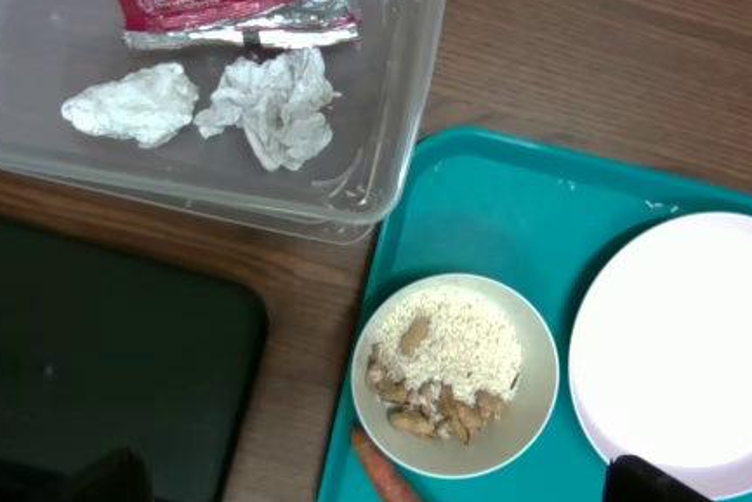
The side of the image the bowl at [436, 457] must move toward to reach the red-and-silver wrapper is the left.
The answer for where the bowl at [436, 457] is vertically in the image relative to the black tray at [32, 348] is down.
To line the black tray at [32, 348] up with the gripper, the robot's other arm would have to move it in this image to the right.
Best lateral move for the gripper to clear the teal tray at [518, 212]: left.
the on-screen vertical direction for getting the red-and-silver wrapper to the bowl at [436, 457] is down
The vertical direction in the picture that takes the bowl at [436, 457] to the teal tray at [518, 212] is up.
